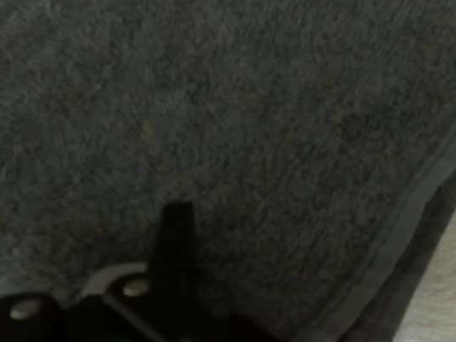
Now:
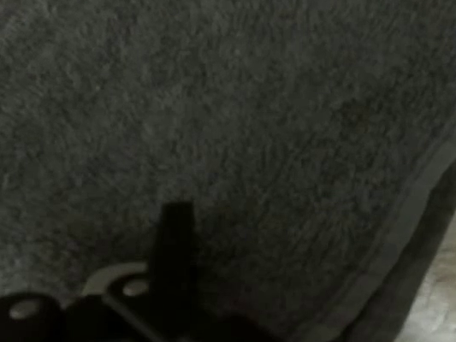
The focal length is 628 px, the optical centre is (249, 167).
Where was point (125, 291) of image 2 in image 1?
on the gripper
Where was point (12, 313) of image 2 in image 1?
on the gripper
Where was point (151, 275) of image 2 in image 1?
on the gripper
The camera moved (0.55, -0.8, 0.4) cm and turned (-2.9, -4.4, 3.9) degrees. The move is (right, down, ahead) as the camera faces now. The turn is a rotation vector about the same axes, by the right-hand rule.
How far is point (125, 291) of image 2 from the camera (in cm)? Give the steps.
Same point in image 1: it moves with the camera, so can't triangulate
Depth by eye ≈ 11.4 cm
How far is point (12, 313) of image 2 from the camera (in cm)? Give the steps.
Same point in image 1: it moves with the camera, so can't triangulate
Depth by eye ≈ 10.5 cm
